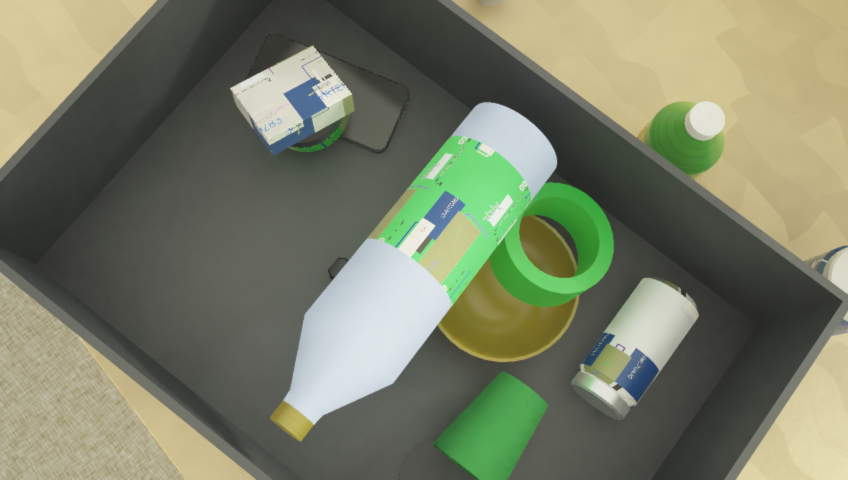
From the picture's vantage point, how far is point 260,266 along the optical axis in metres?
0.89

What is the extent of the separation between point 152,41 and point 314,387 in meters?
0.33

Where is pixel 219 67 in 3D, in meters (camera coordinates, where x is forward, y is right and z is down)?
(0.925, -0.206, -0.174)

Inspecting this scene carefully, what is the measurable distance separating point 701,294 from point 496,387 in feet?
0.79

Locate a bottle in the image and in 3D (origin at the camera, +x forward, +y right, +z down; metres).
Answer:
(415, 264), at (0.706, -0.007, 0.019)

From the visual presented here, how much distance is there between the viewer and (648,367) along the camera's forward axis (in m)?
0.83

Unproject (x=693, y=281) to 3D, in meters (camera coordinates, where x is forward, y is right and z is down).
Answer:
(0.909, 0.267, 0.041)

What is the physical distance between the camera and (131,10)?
0.94 m

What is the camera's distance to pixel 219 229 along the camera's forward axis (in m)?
0.89

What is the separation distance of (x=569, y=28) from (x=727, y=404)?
1.347 feet

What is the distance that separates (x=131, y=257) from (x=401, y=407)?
0.969 ft

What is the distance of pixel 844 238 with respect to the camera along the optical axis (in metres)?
0.93

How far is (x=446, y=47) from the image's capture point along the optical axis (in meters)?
0.84

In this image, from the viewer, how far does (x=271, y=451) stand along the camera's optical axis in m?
0.85

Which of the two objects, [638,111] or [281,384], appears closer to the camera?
[281,384]

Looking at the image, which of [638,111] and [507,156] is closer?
[507,156]

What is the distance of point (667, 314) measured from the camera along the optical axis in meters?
0.84

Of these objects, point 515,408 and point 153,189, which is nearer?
point 515,408
